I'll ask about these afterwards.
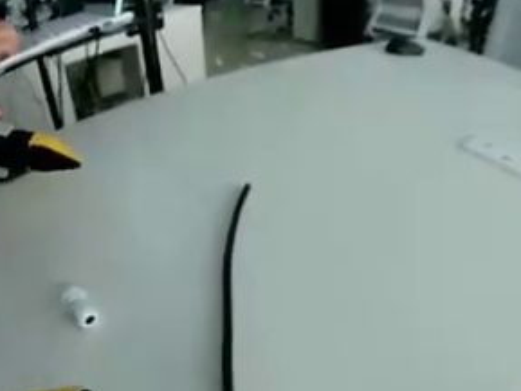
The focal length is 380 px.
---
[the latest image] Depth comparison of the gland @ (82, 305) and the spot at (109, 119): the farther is the spot at (109, 119).
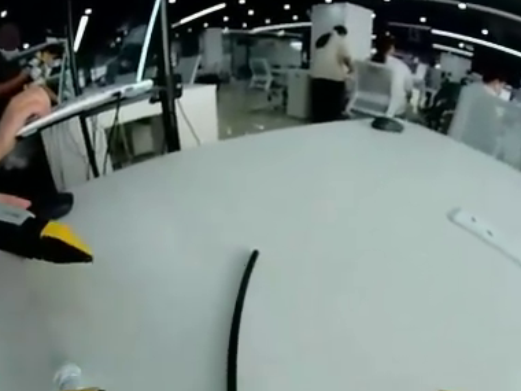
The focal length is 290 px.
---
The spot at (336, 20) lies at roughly 4326 millimetres from the camera.
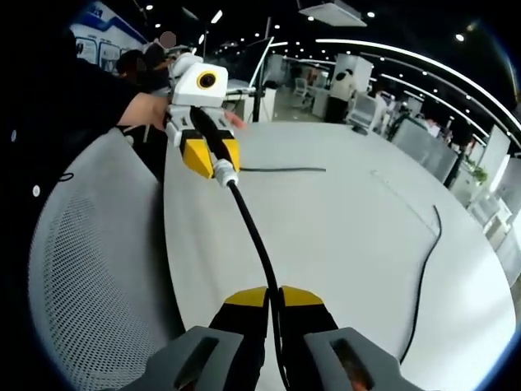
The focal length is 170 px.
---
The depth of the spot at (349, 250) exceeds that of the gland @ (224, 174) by 99 millimetres.
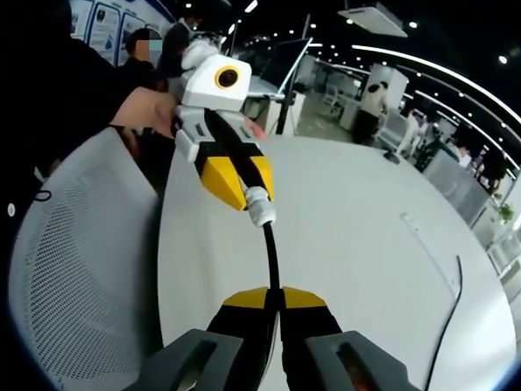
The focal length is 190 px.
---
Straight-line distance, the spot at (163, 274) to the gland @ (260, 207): 186 millimetres.
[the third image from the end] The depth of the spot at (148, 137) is 2258 millimetres.
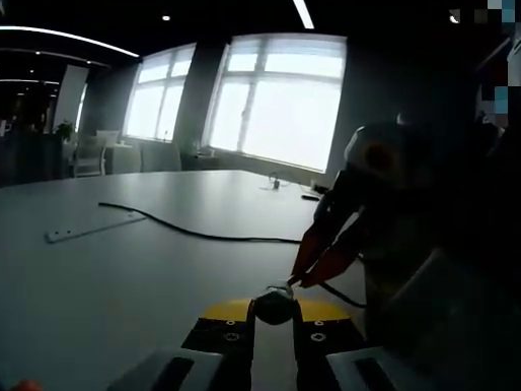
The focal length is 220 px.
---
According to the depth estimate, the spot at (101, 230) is 407 millimetres from the camera.
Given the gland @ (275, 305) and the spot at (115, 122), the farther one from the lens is the spot at (115, 122).
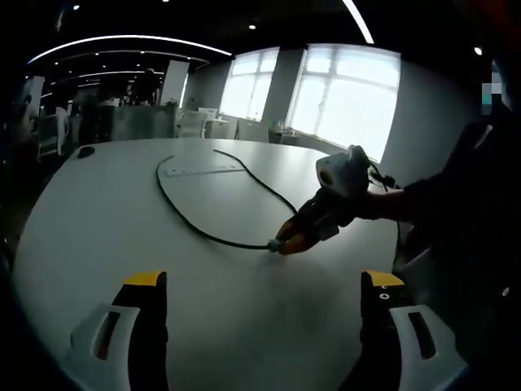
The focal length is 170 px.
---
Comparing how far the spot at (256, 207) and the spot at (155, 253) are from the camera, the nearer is the spot at (155, 253).
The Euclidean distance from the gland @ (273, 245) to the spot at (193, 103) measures 6580 millimetres.
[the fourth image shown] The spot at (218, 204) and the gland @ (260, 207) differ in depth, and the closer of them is the gland @ (260, 207).
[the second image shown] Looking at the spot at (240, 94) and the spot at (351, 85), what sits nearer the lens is the spot at (351, 85).
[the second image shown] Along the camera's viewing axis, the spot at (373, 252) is 278 millimetres out.
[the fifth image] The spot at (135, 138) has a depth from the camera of 3791 millimetres.
